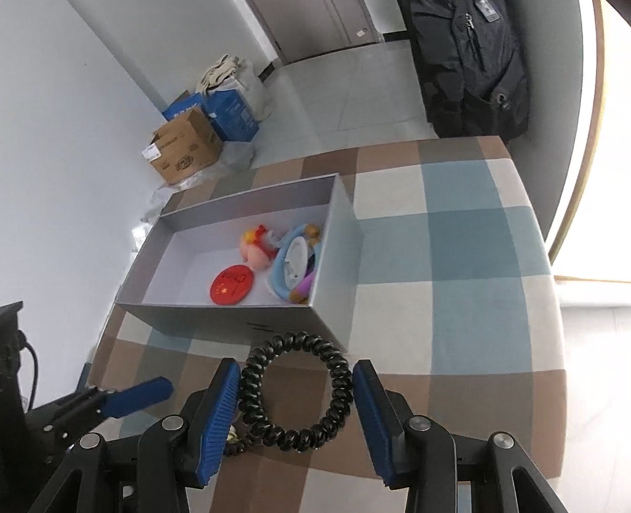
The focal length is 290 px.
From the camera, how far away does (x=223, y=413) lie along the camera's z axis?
3.23 inches

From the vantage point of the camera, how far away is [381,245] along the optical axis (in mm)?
217

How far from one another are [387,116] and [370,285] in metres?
1.124

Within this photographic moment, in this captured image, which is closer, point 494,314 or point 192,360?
point 494,314

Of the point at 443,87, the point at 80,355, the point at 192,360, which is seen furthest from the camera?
the point at 80,355

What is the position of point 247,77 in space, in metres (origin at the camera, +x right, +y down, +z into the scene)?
(-0.338, -0.964, 1.317)

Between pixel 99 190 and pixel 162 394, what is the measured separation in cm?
107.0

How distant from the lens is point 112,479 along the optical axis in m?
0.047

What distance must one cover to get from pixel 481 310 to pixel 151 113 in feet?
4.736

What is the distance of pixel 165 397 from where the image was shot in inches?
7.15

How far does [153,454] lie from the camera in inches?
2.07

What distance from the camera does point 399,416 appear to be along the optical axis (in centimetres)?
7.6

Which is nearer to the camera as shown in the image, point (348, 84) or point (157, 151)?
point (157, 151)

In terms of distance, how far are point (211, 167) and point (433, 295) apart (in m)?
1.107

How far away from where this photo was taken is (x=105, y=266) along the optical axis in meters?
0.911

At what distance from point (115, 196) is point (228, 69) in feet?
2.640

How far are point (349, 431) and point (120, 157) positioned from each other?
1.264 meters

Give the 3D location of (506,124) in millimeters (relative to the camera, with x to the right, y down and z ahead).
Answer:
(283, -203, 334)

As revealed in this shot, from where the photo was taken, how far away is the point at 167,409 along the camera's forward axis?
0.194m

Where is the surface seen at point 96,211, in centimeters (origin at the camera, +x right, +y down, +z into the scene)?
(-82.1, -20.0, 87.4)

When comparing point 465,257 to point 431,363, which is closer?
point 431,363

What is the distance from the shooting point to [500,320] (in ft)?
0.492

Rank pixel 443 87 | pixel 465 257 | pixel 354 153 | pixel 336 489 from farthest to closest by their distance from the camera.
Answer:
pixel 443 87, pixel 354 153, pixel 465 257, pixel 336 489
